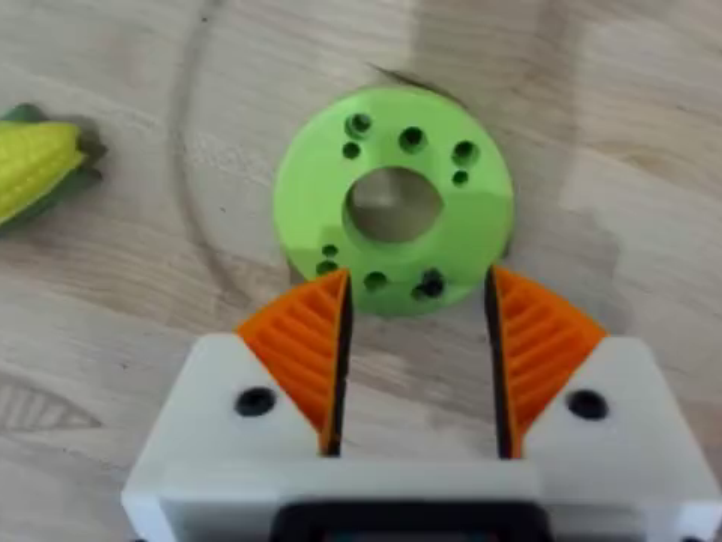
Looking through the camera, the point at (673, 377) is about 24.5 cm away.
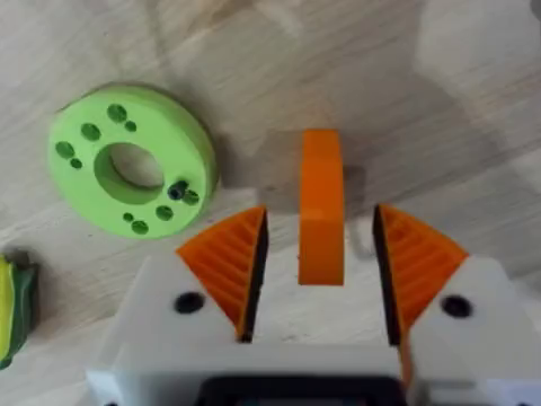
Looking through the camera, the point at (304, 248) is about 17.6 cm away.
